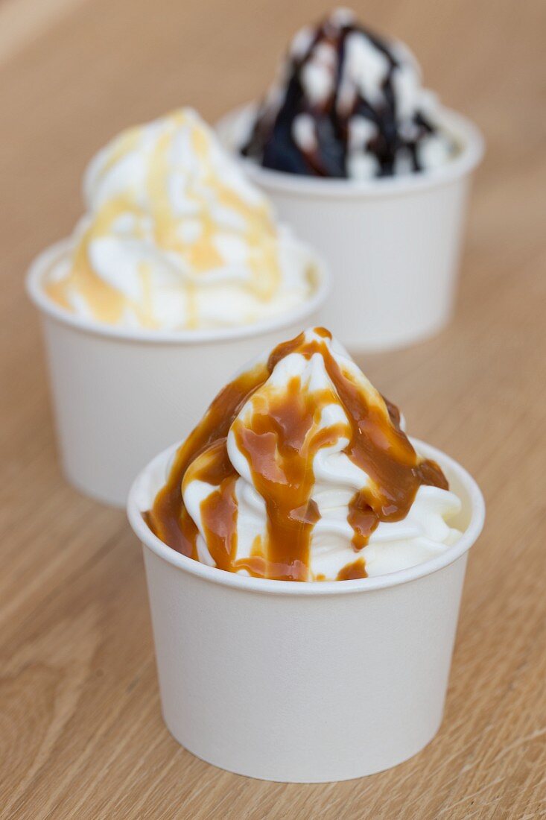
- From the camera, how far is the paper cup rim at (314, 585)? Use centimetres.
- 49.4 centimetres
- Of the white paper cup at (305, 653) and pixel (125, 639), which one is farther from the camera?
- pixel (125, 639)
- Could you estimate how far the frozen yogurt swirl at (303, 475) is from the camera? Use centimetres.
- 50.9 centimetres
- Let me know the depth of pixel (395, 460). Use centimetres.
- 52.5 centimetres
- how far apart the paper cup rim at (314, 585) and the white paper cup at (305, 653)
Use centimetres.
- 2.3 centimetres
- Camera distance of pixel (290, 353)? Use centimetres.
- 52.4 centimetres
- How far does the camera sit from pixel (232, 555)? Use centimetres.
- 51.0 centimetres
